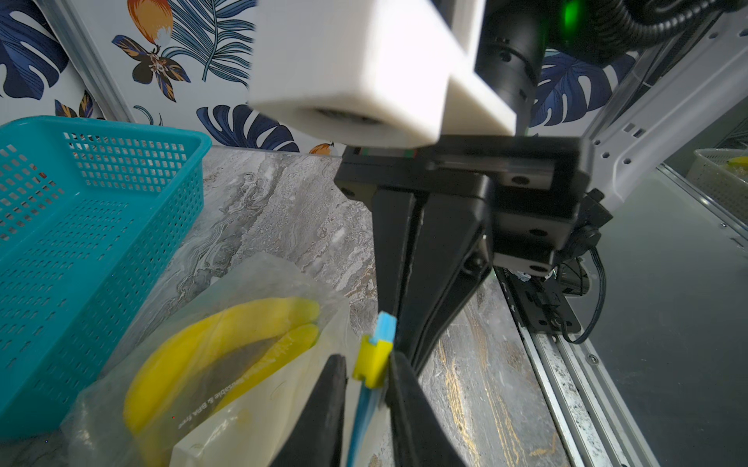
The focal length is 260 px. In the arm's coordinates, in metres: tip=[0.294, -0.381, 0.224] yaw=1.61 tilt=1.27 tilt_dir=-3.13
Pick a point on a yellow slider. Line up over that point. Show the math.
Yellow slider: at (370, 360)
Where the gripper would land: (369, 368)
Gap right in the picture ≈ 0.000 m
Gap up in the picture ≈ -0.001 m
Picture right, in the arm's axes = (cos(yaw), sin(yaw)) = (cos(1.61), sin(1.61)) = (-0.039, 0.999)
Picture up, in the arm's axes = (-sin(yaw), cos(yaw)) = (-0.999, -0.039)
Move = gap right · picture right + gap up · picture up = 0.000 · (-0.039, 0.999) + (-0.001) · (-0.999, -0.039) = (0.001, 0.000) m
Goal = tip + move = (0.294, -0.381) + (0.001, 0.000) = (0.295, -0.381) m
Length of the move = √(0.001² + 0.000²) = 0.001 m
Lined up to begin with (within 0.02 m)? 0.001 < 0.02, so yes
